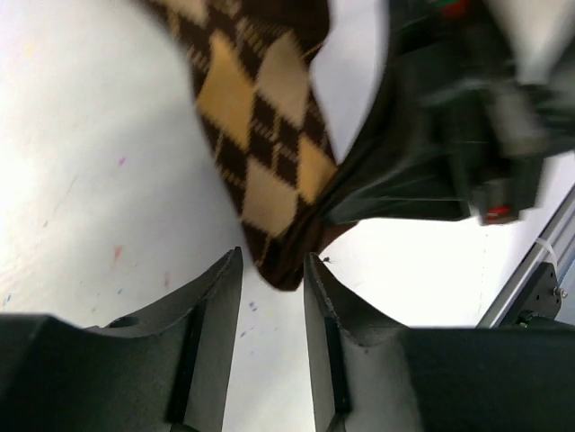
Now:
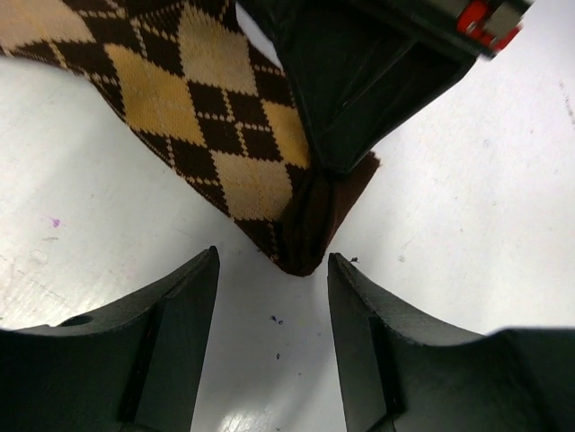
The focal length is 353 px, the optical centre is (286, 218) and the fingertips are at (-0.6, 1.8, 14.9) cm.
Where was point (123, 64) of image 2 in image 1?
[217, 58]
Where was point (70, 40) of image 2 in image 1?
[184, 17]
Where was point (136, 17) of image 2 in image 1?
[242, 22]
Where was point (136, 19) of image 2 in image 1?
[241, 24]
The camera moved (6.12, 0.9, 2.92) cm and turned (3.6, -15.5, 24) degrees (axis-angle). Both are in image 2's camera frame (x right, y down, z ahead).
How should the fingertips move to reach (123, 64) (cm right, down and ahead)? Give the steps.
In image 1: (217, 58)
Lens distortion: small
With the camera's turn undone = (217, 58) rotated by (-3.6, 15.5, -24) degrees = (260, 109)
Parallax in x = 260 - 123 = 137 px
Pixels from centre = 260 - 286 = -26 px
Depth = (focal length · move right - pixels from centre · move ahead) / parallax = (353 · 6.12 - (-26) · 2.92) / 137 = (2160.36 - (-75.92)) / 137 = 2236.28 / 137 = 16.3 cm
Right of the camera = (x - centre x) · depth / focal length = (123 - 286) · 16.3 / 353 = -7.5 cm
Down from the camera = (y - centre y) · depth / focal length = (64 - 218) · 16.3 / 353 = -7.1 cm
From the fingertips = (right, down, depth) - fingertips = (-7.5, -7.1, 16.3) - (-0.6, 1.8, 14.9) = (-6.9, -8.9, 1.4) cm
Between the fingers? no
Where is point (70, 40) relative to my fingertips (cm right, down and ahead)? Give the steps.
In image 1: (184, 17)
Lens distortion: small
With the camera's turn undone = (184, 17) rotated by (-3.6, 15.5, -24) degrees = (220, 91)
Parallax in x = 220 - 70 = 150 px
Pixels from centre = 220 - 286 = -66 px
Depth = (focal length · move right - pixels from centre · move ahead) / parallax = (353 · 6.12 - (-66) · 2.92) / 150 = (2160.36 - (-192.72)) / 150 = 2353.08 / 150 = 15.7 cm
Right of the camera = (x - centre x) · depth / focal length = (70 - 286) · 15.7 / 353 = -9.6 cm
Down from the camera = (y - centre y) · depth / focal length = (40 - 218) · 15.7 / 353 = -7.9 cm
From the fingertips = (right, down, depth) - fingertips = (-9.6, -7.9, 15.7) - (-0.6, 1.8, 14.9) = (-9.0, -9.7, 0.8) cm
Between the fingers? no
